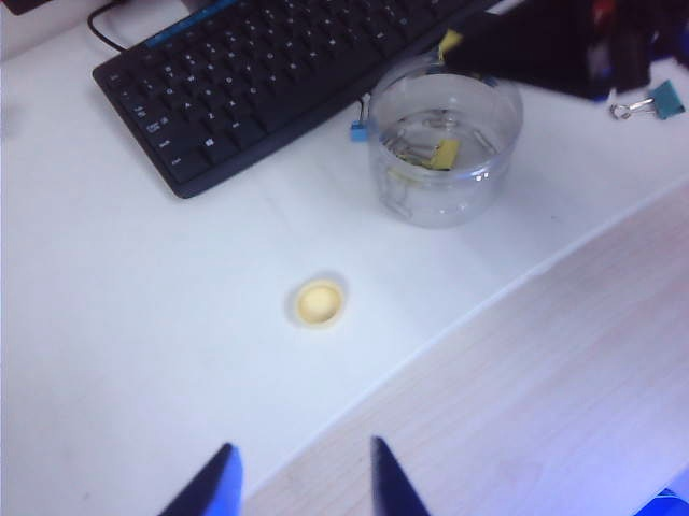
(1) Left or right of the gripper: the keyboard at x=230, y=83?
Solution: left
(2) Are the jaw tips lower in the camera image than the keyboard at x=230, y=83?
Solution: Yes
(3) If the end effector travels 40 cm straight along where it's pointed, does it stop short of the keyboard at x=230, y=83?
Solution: No
